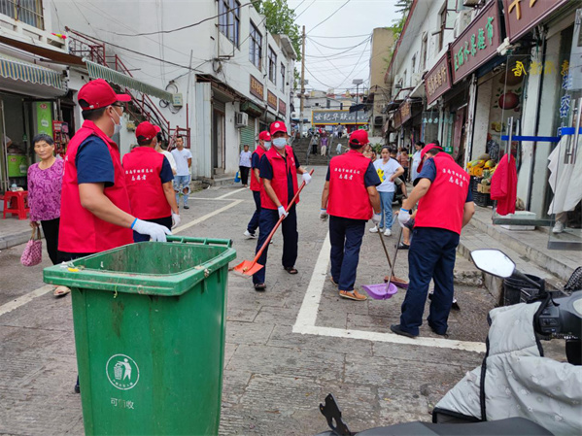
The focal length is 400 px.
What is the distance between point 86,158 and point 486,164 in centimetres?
834

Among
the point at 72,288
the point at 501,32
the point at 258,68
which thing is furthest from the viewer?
the point at 258,68

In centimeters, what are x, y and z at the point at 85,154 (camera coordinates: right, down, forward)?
(-116, -35, 222)

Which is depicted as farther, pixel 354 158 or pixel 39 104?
pixel 39 104

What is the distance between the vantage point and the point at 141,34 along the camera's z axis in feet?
48.3

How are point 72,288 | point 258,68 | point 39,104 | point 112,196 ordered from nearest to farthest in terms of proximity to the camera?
point 72,288, point 112,196, point 39,104, point 258,68

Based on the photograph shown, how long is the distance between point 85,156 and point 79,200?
0.30 m

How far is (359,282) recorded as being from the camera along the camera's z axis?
16.1 ft

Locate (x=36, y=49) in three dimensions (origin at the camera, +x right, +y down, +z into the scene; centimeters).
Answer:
(-554, -368, 860)

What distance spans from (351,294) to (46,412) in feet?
9.49

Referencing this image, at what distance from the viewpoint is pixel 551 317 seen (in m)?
1.37

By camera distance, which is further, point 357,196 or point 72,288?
point 357,196

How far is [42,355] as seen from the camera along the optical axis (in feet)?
10.0

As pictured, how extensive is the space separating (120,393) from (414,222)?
109 inches

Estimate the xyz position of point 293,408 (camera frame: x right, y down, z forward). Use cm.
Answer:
(2, 119, 247)

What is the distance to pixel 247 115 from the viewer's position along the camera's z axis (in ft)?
67.8

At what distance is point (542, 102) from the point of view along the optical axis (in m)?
6.18

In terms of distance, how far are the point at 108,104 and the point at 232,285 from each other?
9.19ft

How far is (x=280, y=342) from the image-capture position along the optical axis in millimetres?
3326

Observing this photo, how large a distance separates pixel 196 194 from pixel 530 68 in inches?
376

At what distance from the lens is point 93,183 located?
219cm

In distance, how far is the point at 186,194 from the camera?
9.46m

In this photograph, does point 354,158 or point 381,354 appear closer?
point 381,354
